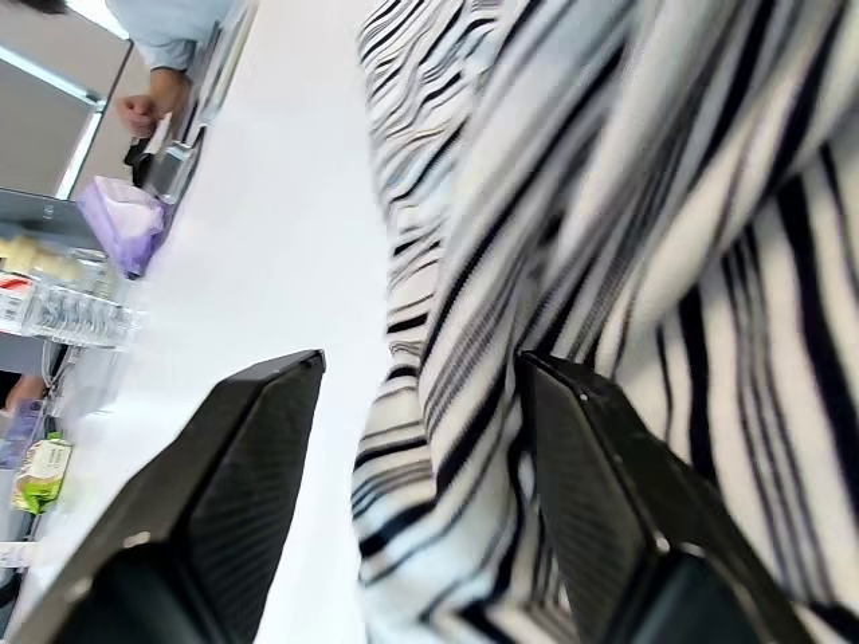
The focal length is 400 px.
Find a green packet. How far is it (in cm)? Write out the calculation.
Location: (36, 486)
Edges: (29, 511), (51, 436)
Apparent size = sqrt((51 - 29)**2 + (511 - 436)**2) = 78 px
True size ~ 10.0 cm
Distance = focal length * true size / apparent size = 400 * 10.0 / 78 = 51.3 cm
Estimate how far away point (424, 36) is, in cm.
18.2
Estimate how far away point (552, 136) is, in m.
0.088
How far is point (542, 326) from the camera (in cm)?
9.1
